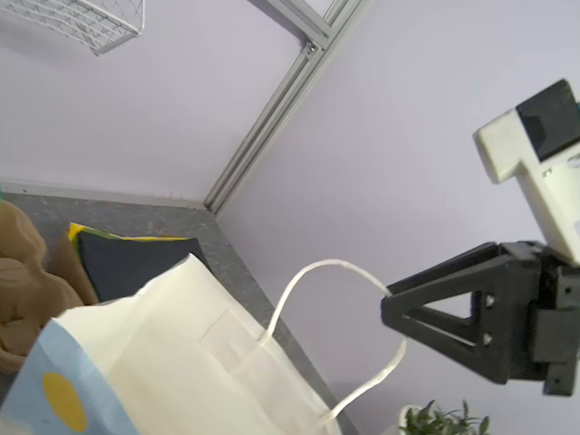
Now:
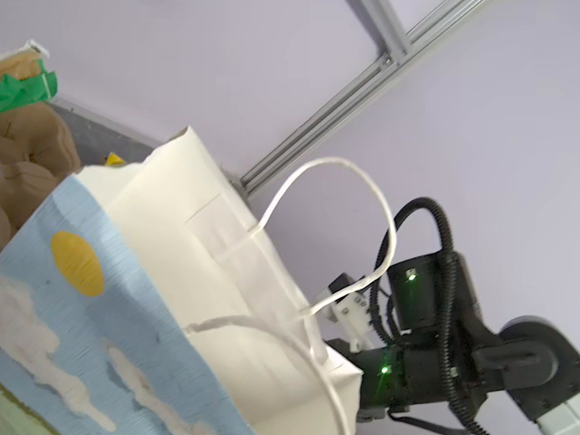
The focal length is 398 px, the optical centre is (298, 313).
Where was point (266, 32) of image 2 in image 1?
[188, 60]
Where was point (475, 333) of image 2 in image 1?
moved
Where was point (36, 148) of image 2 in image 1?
[0, 241]
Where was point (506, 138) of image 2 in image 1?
[444, 90]
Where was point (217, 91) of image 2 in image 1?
[158, 128]
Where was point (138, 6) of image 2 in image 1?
[59, 76]
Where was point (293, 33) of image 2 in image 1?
[214, 52]
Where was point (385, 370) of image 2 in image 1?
moved
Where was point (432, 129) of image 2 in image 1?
[372, 101]
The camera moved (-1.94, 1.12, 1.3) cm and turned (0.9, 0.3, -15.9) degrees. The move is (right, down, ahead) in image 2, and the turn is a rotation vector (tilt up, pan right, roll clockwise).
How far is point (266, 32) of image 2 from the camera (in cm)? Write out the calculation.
In image 1: (188, 60)
Lens distortion: small, but non-square pixels can throw off triangulation
Depth by eye ≈ 60.5 cm
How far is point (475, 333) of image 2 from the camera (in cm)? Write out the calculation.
In image 1: it moved, so can't triangulate
Depth by eye ≈ 33.3 cm
